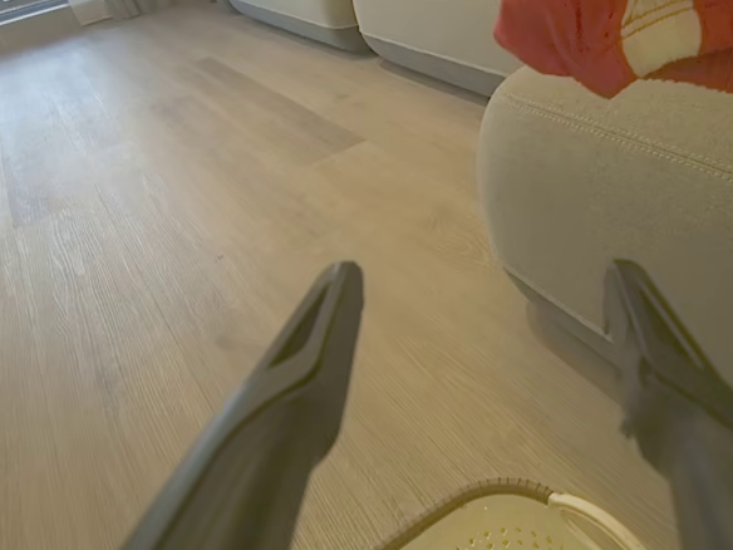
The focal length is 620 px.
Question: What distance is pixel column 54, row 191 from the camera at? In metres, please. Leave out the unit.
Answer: 1.634

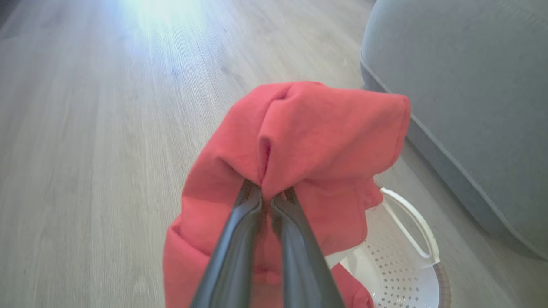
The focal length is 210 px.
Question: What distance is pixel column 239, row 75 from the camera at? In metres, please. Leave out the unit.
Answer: 0.705

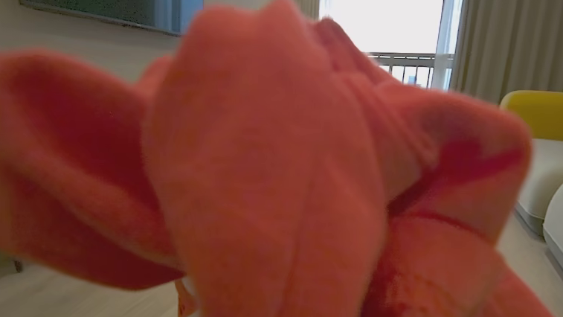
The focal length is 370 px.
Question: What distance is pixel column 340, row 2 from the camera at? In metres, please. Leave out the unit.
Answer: 3.763

